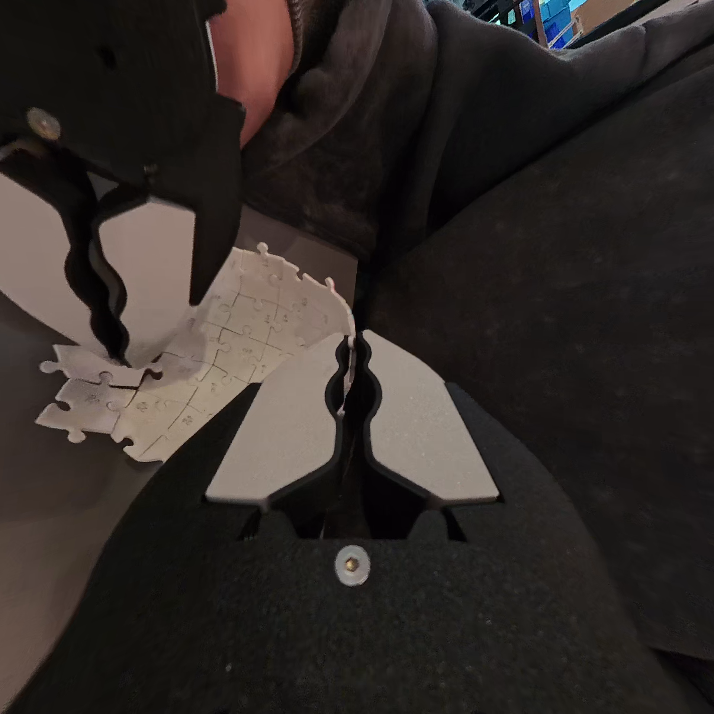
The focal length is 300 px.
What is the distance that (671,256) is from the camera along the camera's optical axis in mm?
186

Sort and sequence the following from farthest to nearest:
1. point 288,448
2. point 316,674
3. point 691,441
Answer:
point 691,441, point 288,448, point 316,674

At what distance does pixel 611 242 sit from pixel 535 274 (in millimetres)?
48

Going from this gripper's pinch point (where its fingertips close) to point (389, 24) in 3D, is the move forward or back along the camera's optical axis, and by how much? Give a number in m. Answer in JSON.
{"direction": "forward", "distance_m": 0.070}

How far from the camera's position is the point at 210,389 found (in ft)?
0.57

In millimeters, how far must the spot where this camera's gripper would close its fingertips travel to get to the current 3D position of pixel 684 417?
191

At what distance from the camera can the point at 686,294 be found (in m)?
0.18

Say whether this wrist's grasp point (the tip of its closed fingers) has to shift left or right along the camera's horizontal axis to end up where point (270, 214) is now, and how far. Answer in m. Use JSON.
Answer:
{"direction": "left", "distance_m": 0.072}

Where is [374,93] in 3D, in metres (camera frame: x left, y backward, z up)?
(-0.014, -0.235, 0.207)

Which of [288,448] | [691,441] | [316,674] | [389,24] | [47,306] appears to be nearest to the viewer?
[316,674]

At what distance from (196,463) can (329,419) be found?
3.3cm

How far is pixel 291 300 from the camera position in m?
0.17

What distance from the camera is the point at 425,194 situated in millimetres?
299

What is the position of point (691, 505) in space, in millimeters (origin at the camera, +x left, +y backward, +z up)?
(-180, -161, -80)

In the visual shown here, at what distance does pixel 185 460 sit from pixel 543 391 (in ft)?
0.76

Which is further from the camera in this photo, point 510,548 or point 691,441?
point 691,441

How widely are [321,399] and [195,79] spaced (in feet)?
0.28

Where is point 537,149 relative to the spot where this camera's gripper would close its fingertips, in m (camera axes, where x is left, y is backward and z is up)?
(-0.160, -0.119, 0.172)

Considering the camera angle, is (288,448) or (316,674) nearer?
(316,674)

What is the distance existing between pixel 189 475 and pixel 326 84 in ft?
0.71

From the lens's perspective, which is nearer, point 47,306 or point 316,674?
point 316,674

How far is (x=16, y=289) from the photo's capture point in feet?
0.33

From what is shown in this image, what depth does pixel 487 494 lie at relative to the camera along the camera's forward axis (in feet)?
0.21

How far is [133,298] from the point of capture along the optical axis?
113 millimetres

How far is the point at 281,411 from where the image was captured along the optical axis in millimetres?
84

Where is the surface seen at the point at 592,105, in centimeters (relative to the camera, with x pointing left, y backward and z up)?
(-19.2, -24.4, 20.5)

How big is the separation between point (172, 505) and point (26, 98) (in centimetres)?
9.8
